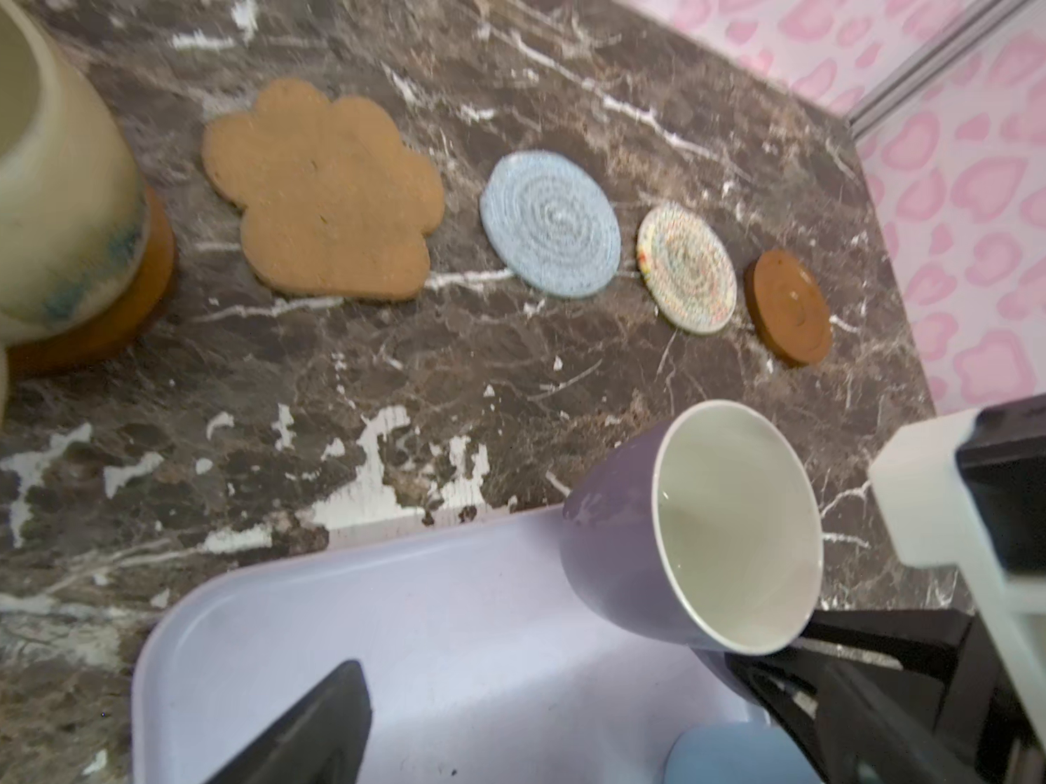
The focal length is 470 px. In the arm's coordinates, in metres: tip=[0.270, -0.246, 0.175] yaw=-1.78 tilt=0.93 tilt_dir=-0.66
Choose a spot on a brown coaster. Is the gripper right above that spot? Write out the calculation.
Brown coaster: at (144, 291)
Where the gripper would land: (410, 638)
Error right in the picture: about -0.127 m
Error up in the picture: about 0.132 m
Picture right, in the arm's axes = (cos(yaw), sin(yaw)) = (cos(-1.78), sin(-1.78)) = (-0.208, -0.978)
Picture up, in the arm's axes = (-sin(yaw), cos(yaw)) = (0.978, -0.208)
Move = error right * picture right + error up * picture up = -0.127 * (-0.208, -0.978) + 0.132 * (0.978, -0.208) = (0.156, 0.097) m
Target = tip + move = (0.270, -0.246) + (0.156, 0.097) = (0.426, -0.149) m
Length of the move = sqrt(0.156^2 + 0.097^2) = 0.184 m
Lined up (within 0.02 m)? 0.184 >= 0.02, so no
